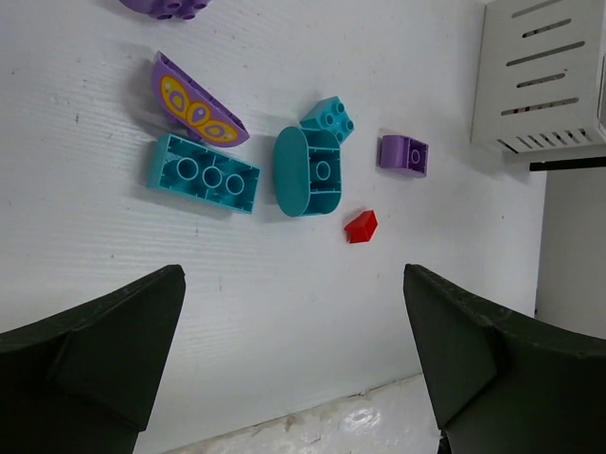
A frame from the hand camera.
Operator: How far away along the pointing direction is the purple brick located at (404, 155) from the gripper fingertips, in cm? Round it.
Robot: 19 centimeters
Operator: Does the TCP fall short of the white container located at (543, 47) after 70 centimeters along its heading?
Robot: no
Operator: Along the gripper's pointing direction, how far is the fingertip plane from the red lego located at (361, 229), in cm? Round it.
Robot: 12 centimeters
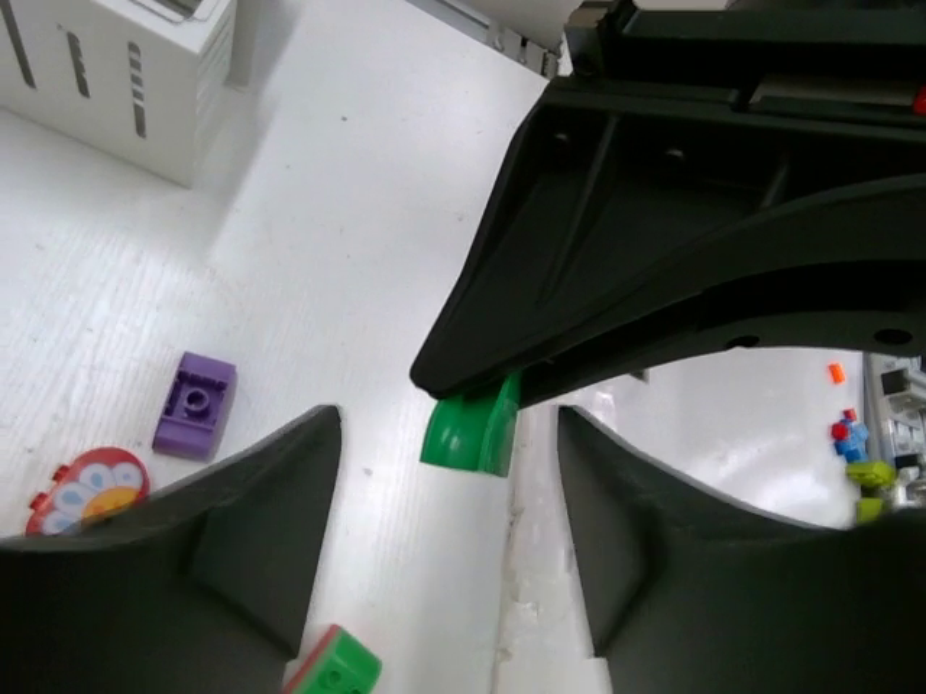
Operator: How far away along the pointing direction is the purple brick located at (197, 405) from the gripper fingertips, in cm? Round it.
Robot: 11 centimeters
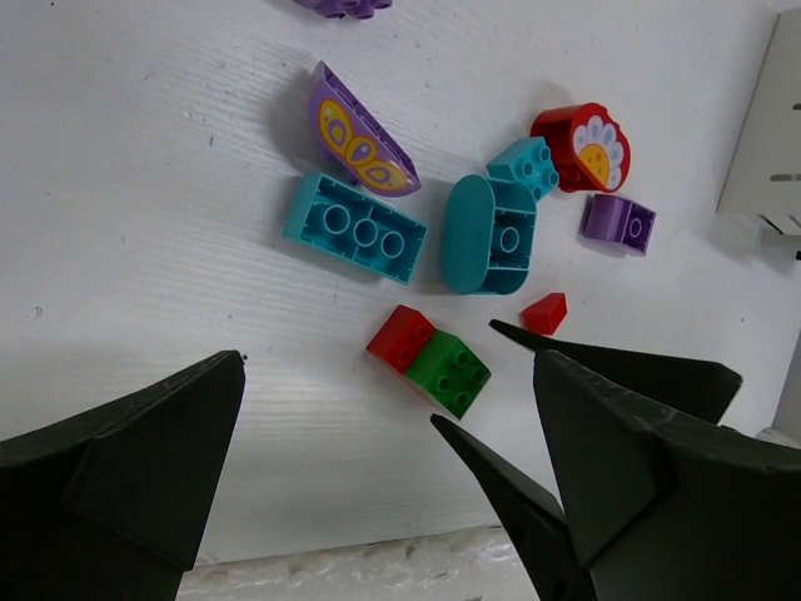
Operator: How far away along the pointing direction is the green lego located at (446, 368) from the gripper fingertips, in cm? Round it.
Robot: 5 centimeters
